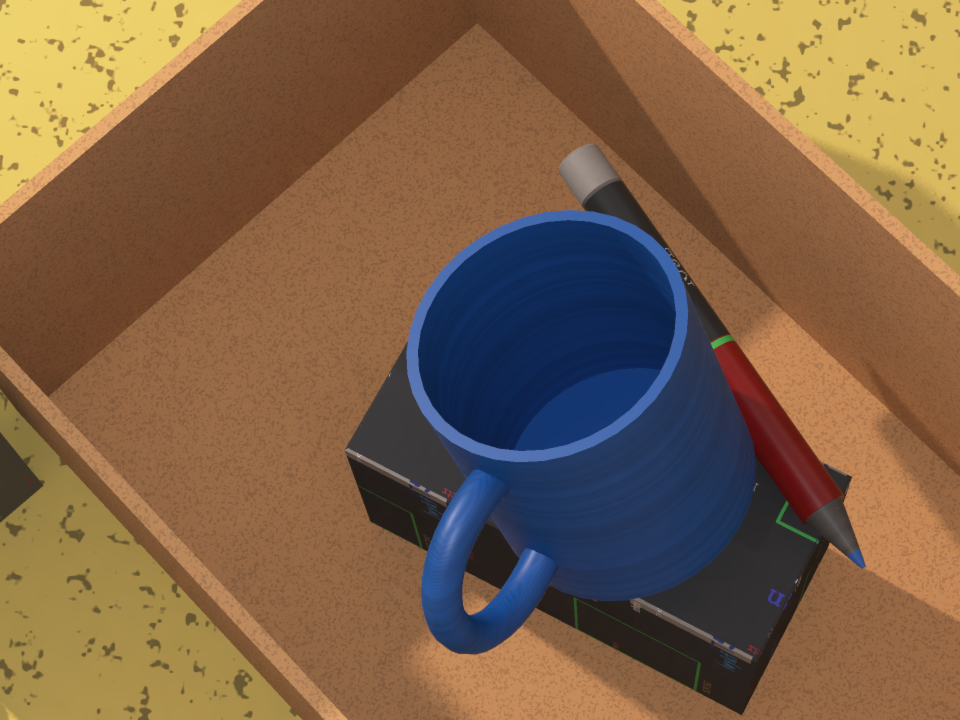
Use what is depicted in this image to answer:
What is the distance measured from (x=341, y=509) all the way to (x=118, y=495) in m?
0.128

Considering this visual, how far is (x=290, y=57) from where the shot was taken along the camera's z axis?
714 millimetres

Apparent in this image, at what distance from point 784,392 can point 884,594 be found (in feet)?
0.230

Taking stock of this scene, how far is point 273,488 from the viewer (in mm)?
751

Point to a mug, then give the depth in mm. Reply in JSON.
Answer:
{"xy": [557, 376], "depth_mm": 662}

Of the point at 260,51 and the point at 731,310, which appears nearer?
the point at 260,51

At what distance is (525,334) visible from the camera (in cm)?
64.2

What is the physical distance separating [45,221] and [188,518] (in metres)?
0.119

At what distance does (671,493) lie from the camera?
0.599 m

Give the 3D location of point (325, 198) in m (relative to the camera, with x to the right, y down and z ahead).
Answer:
(-0.050, -0.052, 0.782)

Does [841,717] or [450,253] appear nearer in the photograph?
[841,717]

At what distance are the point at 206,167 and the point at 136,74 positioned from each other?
0.090m

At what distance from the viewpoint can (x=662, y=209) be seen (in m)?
0.775

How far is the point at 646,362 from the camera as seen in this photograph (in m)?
0.661

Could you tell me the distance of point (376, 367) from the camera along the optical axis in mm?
762

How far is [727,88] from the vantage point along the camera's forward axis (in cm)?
66.1

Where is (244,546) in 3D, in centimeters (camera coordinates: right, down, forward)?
(-7.2, 5.7, 74.6)

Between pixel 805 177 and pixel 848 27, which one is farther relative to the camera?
pixel 848 27
